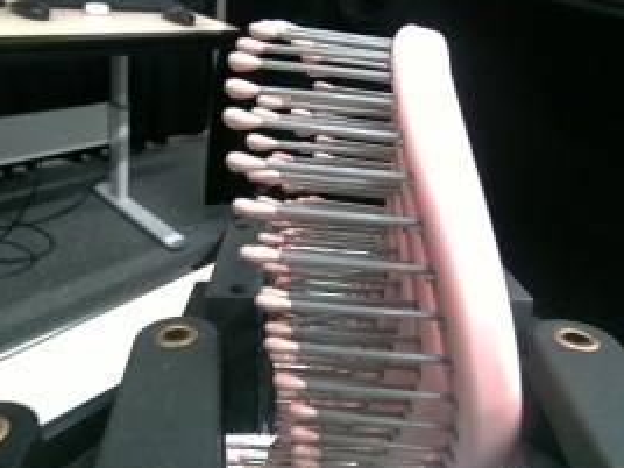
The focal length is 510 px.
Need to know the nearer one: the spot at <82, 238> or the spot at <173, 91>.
the spot at <82, 238>
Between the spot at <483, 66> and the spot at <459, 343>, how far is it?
about 1.29 m
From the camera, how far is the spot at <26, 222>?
about 1.69 m
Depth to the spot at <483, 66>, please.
about 1.22 m
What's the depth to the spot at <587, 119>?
about 1.11 m
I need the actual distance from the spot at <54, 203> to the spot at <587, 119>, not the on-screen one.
about 1.70 m
